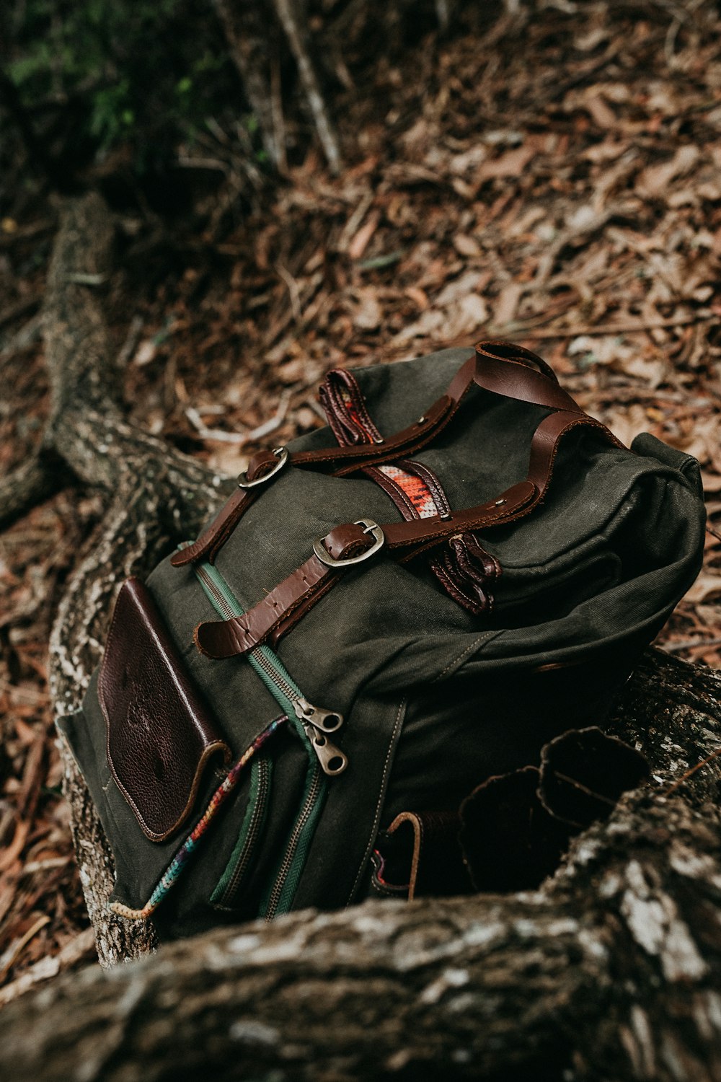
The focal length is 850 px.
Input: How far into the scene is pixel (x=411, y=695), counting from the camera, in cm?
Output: 46.6 centimeters
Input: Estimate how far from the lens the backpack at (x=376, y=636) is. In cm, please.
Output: 48.1 centimeters
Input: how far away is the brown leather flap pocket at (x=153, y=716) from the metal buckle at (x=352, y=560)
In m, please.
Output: 0.153 meters
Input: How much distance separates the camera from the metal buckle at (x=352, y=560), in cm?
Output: 49.5 centimeters
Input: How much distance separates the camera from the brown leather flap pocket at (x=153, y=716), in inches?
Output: 19.9 inches
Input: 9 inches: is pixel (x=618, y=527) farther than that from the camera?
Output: yes
